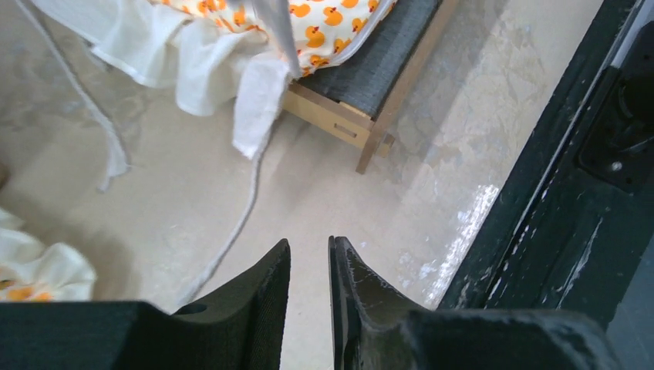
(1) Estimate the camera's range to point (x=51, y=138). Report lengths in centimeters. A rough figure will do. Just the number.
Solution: 37
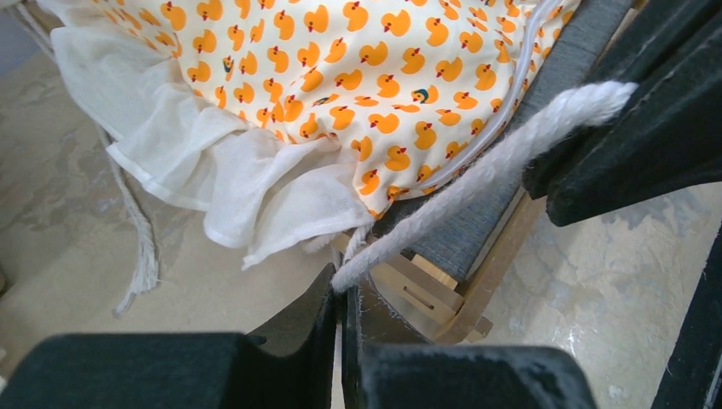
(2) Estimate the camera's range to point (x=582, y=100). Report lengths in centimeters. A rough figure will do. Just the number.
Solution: 6
